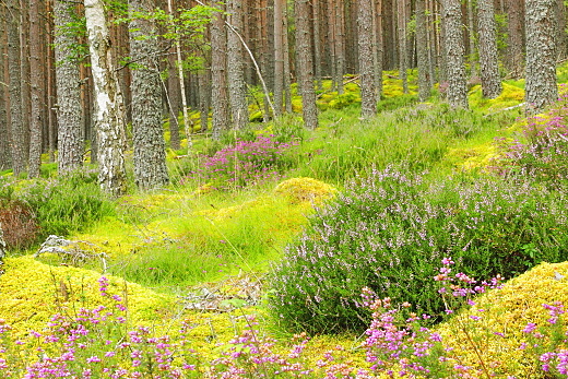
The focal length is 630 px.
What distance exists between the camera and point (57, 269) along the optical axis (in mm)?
4351

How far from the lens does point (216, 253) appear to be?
6.07 meters

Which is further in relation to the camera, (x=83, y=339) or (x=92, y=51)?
(x=92, y=51)

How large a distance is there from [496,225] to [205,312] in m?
2.01

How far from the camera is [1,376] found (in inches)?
101

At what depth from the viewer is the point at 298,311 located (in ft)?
13.1

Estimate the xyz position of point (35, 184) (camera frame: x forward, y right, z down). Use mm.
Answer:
(8480, -3376, -74)

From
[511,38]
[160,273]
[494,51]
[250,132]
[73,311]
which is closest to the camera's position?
[73,311]

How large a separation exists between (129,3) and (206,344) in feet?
25.2

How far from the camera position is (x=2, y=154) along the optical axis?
27381mm

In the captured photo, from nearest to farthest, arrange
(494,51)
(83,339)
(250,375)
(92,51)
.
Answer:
(250,375), (83,339), (92,51), (494,51)

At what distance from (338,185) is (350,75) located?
34.3m

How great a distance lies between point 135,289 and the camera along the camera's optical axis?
4449 millimetres

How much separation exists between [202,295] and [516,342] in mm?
2478

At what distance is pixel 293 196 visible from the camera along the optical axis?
22.2ft

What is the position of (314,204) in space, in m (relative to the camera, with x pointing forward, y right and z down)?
(5.26, 0.25, 0.13)

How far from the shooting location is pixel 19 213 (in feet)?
24.2

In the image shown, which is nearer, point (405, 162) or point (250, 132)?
point (405, 162)

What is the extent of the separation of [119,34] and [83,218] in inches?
986

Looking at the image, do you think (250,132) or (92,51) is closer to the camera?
(92,51)

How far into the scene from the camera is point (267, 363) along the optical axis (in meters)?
2.29

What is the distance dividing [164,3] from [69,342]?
34.4 m

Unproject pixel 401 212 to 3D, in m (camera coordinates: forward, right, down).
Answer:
(4.47, 0.83, 0.16)
